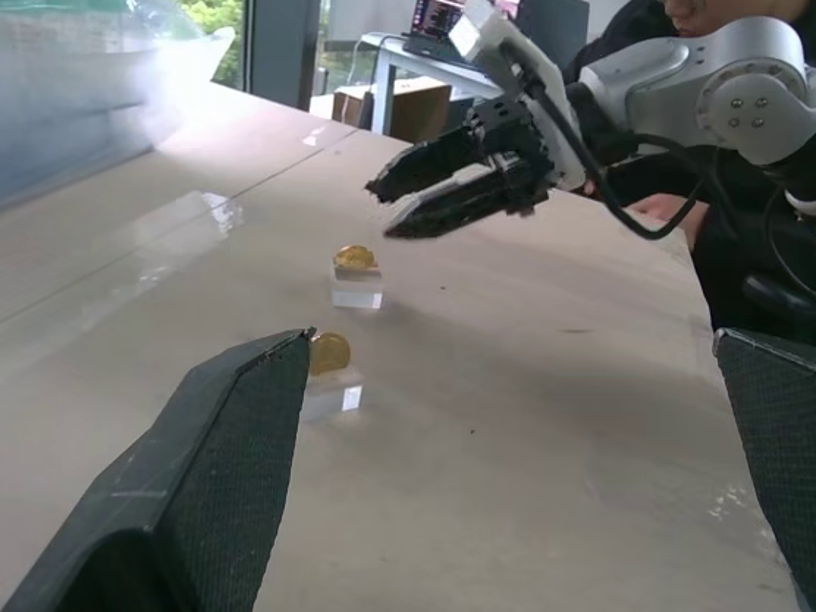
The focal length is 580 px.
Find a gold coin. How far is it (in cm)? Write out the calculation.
Pixel: (329, 347)
Endpoints: (330, 332), (330, 372)
Apparent span = 372 - 332 = 40 px
True span: about 1.9 cm
Distance = focal length * true span / apparent span = 580 * 1.9 / 40 = 27.6 cm
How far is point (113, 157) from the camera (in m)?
0.43
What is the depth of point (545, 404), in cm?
31.5
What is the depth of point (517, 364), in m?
0.34
